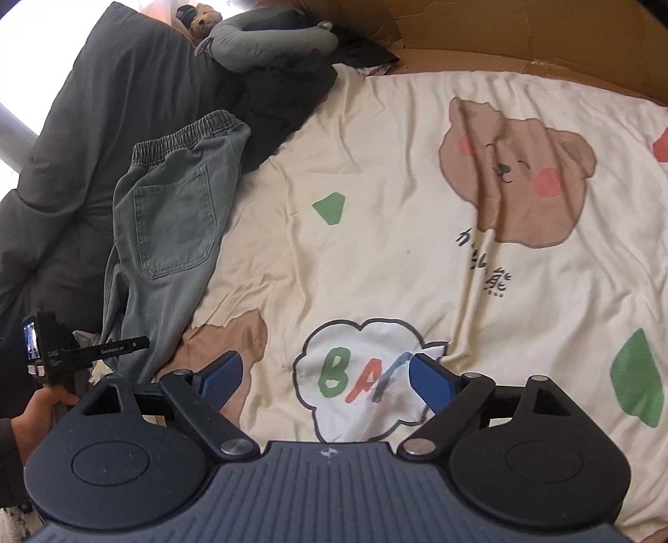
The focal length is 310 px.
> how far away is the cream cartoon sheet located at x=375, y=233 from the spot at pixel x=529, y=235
Roughly 6.0 in.
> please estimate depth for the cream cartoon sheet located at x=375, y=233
It's about 12.4 in away.
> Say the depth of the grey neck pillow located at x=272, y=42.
The camera is 17.2 in from the grey neck pillow located at x=272, y=42.
